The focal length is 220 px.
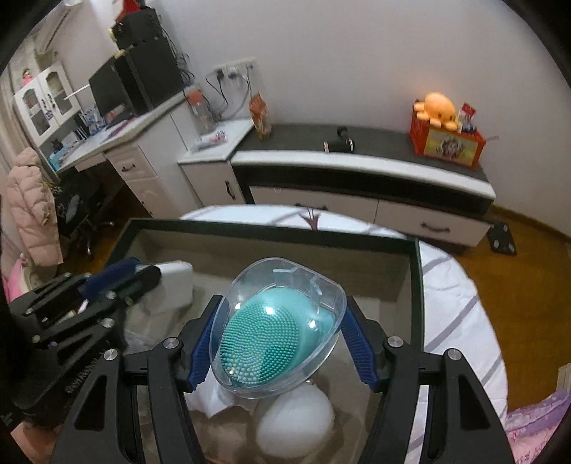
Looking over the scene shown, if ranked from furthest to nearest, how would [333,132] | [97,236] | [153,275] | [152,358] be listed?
[97,236] → [333,132] → [153,275] → [152,358]

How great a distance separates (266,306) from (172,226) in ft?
0.495

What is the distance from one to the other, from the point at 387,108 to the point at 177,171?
1084 millimetres

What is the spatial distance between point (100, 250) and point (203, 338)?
1976 mm

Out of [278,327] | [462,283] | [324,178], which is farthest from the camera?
[324,178]

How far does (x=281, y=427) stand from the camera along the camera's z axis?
0.234 ft

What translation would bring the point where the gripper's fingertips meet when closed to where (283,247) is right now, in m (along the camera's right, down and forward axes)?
(0.001, -0.035, 0.049)

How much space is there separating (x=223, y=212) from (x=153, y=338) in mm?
169

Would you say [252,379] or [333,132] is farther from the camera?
[333,132]

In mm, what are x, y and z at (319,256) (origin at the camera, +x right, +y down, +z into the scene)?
(31, 9, 175)

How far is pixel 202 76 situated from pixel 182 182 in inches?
24.52

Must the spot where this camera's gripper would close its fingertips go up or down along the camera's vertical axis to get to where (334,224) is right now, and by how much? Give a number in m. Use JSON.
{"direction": "up", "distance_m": 0.058}

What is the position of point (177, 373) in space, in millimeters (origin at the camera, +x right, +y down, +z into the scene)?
(-36, 45, 60)

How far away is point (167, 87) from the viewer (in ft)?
2.585

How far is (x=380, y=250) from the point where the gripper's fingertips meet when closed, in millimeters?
83

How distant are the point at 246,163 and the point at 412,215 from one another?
29.41 inches

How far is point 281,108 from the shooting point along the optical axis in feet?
3.227

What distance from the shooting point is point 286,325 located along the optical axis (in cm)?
8.8

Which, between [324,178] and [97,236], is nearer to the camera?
[324,178]

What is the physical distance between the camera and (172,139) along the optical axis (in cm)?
90.1

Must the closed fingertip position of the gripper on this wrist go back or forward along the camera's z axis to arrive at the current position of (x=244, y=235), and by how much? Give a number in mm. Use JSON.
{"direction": "forward", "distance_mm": 51}

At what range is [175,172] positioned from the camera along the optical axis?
3.201 feet

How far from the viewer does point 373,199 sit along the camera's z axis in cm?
83.8

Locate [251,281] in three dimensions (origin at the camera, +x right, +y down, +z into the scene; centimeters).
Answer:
(-1.7, 2.1, 12.7)

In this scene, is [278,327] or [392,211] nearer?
[278,327]

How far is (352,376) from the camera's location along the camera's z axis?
140 millimetres

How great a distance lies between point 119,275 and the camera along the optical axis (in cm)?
13.8
